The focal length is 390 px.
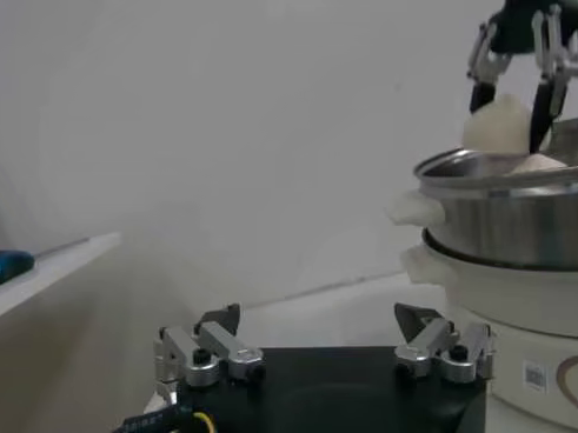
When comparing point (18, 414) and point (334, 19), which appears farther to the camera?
point (18, 414)

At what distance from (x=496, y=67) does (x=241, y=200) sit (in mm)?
450

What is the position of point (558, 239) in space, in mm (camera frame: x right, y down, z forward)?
(186, 16, 260)

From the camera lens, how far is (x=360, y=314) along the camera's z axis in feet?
1.934

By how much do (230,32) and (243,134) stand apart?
0.553 feet

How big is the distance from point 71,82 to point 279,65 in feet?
1.202

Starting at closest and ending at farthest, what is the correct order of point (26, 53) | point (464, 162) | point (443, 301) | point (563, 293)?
1. point (563, 293)
2. point (464, 162)
3. point (443, 301)
4. point (26, 53)

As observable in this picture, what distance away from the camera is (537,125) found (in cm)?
32.6

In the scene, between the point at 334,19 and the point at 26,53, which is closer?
the point at 334,19

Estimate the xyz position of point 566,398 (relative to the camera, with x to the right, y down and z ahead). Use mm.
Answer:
(213, 139, 287)

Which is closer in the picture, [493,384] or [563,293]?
[563,293]

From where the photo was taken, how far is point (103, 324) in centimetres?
76.3

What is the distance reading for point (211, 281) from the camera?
73.5 centimetres

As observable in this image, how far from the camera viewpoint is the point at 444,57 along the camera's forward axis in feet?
2.075

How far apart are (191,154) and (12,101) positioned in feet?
1.089

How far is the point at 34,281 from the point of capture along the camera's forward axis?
0.432 metres

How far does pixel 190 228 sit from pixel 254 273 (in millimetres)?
145

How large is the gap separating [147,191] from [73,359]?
0.384 m

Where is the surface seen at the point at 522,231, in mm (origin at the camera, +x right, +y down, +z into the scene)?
(170, 11, 276)

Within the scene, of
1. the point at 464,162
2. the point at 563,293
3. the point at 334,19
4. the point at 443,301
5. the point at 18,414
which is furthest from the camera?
the point at 18,414

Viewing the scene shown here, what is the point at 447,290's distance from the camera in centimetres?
37.9

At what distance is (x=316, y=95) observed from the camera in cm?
65.9

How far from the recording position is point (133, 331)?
763mm
